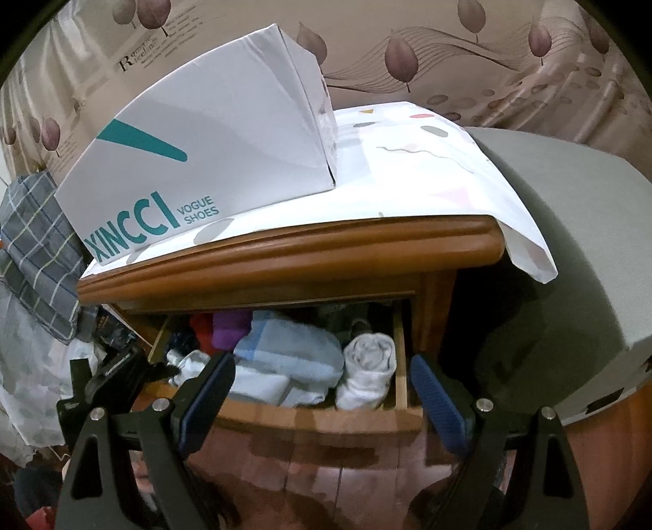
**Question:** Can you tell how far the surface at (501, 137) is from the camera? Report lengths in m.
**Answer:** 0.252 m

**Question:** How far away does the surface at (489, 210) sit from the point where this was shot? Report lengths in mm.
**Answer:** 102 mm

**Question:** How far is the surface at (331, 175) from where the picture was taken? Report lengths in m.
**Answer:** 0.147 m

